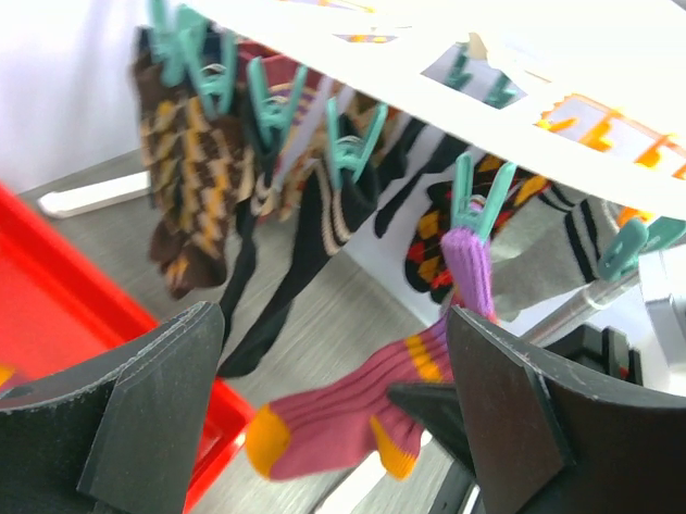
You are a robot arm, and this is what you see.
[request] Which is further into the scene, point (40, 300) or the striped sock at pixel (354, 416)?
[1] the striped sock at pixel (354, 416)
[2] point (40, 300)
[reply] [2]
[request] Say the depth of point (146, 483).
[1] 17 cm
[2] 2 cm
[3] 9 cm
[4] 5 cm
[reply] [3]
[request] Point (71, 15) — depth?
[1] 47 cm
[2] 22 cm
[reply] [1]
